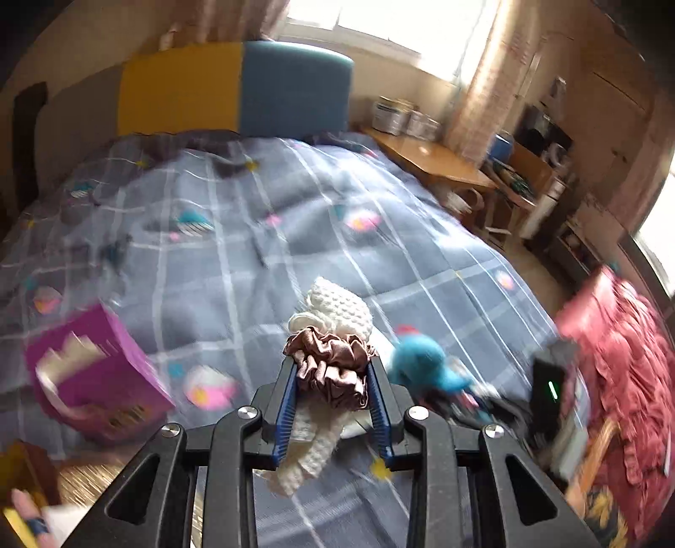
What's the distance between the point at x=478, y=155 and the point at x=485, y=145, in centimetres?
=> approx. 8.9 centimetres
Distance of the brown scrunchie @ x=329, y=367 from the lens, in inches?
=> approx. 4.4 inches
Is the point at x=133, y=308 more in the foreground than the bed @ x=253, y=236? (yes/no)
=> yes
